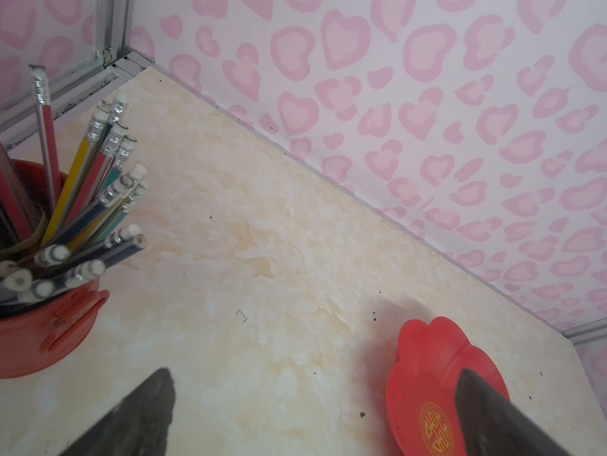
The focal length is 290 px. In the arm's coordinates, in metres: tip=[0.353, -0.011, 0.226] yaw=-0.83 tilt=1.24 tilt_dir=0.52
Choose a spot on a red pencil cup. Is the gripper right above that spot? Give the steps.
Red pencil cup: at (8, 348)
Going straight down, the gripper lands at: (164, 450)
Offset right in the image ~ -0.110 m
Offset up in the image ~ 0.035 m
Image right, in the arm's axes = (cos(yaw), sin(yaw)) = (cos(-0.83), sin(-0.83)) = (0.675, -0.738)
Image up, in the arm's axes = (-sin(yaw), cos(yaw)) = (0.738, 0.675)
Move = offset right * image right + offset up * image up = -0.110 * (0.675, -0.738) + 0.035 * (0.738, 0.675) = (-0.048, 0.105) m
Target = tip + move = (0.353, -0.011) + (-0.048, 0.105) = (0.305, 0.094) m
Length of the move = sqrt((-0.048)**2 + 0.105**2) = 0.115 m
Lined up (within 0.02 m)? 0.115 >= 0.02, so no
